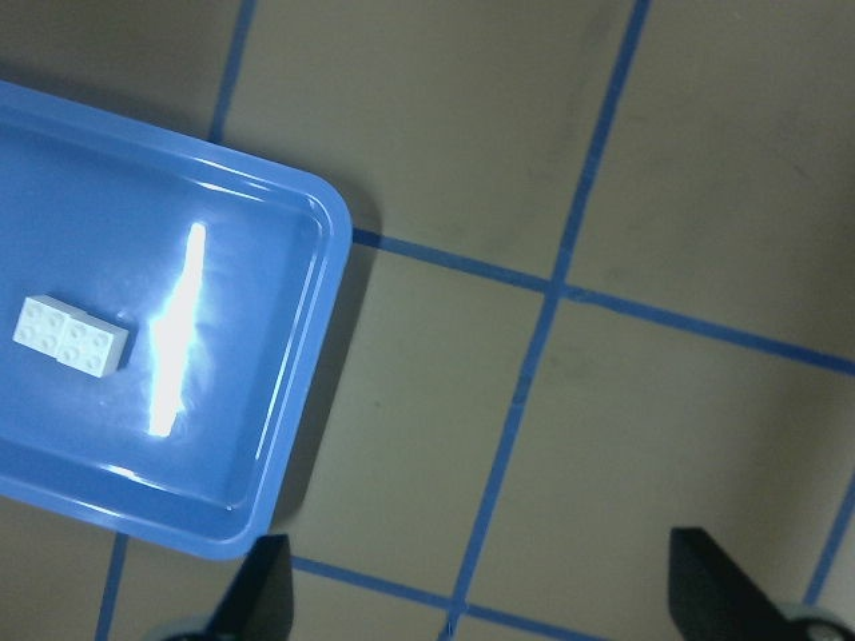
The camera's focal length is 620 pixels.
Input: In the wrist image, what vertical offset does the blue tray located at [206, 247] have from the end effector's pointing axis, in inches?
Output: up by 3.1 inches
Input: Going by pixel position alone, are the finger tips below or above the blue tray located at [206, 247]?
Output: below
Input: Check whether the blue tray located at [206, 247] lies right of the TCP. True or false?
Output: false
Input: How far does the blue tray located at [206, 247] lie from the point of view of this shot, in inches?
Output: approximately 16.5 inches
